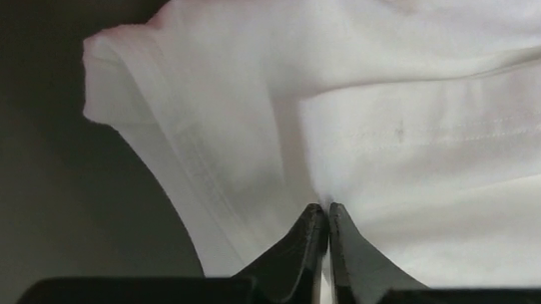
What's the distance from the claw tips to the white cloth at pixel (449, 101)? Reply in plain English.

6.7 cm in a straight line.

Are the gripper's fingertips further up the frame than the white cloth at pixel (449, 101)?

No.

